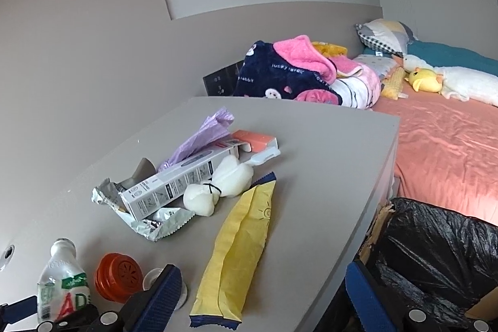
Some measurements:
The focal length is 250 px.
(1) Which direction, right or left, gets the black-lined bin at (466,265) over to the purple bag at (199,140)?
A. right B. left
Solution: B
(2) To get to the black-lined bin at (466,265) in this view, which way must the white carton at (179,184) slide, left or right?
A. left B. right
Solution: B
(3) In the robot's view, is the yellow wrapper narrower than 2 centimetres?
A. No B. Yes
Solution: A
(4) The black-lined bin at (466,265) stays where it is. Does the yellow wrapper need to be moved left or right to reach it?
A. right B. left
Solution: A
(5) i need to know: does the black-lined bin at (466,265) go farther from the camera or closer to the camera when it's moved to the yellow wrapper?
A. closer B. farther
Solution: A
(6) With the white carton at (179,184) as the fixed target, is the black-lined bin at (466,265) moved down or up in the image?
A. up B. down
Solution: A
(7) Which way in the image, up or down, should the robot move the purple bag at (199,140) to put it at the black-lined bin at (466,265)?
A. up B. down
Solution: B
